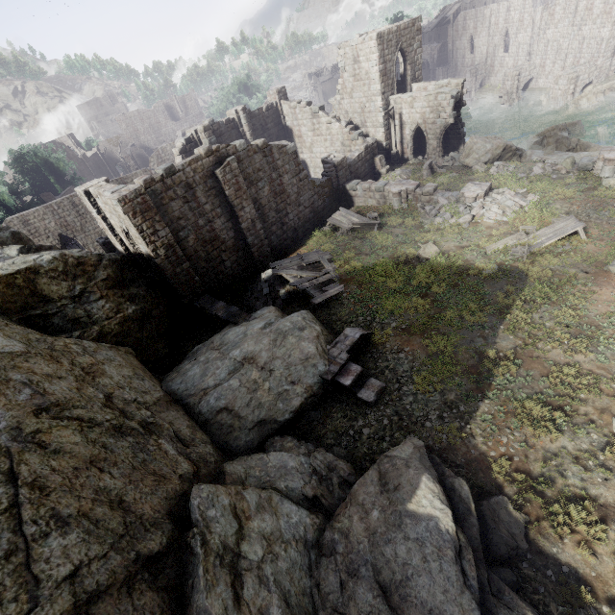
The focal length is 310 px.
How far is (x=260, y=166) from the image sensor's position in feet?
59.1

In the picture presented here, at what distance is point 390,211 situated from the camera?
21.1 m

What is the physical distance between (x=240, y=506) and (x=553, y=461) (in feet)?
24.8

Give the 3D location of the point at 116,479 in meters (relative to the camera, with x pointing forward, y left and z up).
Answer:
(6.21, 3.86, -3.47)

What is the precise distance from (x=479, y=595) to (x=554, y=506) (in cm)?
286

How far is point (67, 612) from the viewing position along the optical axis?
4.02m

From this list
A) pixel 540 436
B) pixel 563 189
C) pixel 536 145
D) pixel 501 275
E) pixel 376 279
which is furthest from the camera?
pixel 536 145

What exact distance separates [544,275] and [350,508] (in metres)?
11.6

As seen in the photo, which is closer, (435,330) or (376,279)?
(435,330)

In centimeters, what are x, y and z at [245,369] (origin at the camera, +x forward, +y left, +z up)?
(1120, 226, -226)

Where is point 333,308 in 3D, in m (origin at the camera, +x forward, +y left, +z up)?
(14.80, -1.27, -0.07)

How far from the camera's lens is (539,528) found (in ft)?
22.1

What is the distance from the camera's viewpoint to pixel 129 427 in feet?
25.8

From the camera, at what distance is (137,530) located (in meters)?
5.49

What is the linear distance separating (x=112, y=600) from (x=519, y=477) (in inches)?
334

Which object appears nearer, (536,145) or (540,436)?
(540,436)

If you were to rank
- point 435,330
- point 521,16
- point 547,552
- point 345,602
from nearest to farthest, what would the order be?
point 345,602, point 547,552, point 435,330, point 521,16

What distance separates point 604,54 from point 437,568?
171ft

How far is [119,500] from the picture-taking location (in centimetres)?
585

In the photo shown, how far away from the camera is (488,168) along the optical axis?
21.7 m

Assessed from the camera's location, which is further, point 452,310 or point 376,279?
point 376,279

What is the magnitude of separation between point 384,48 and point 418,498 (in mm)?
31429

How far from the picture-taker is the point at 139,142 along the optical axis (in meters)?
78.9
